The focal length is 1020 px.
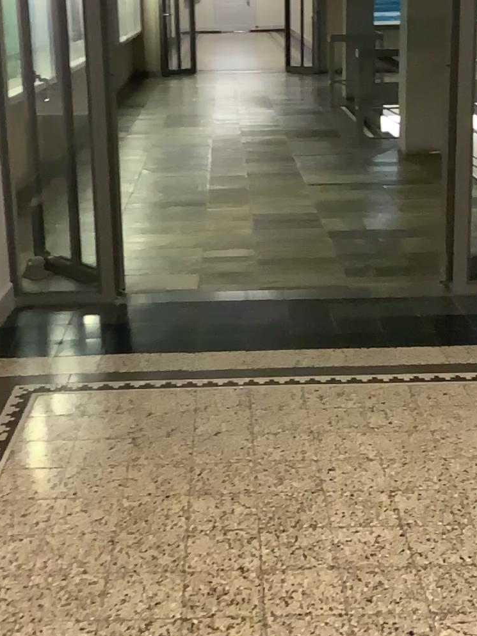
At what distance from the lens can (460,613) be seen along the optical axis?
256 cm

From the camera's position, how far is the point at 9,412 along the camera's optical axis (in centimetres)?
374

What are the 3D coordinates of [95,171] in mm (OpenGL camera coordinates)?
(-683, 696, -4839)

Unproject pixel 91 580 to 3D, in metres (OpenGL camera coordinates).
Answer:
(-0.38, -0.67, -2.72)

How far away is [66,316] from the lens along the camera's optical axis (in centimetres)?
460

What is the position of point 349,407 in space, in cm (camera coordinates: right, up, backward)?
(40, -32, -375)

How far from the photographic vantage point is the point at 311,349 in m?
4.31

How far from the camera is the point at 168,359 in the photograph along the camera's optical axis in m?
4.25

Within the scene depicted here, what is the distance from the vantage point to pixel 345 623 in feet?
8.29

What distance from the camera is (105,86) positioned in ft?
15.7

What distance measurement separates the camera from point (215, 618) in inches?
101

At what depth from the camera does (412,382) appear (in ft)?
12.9
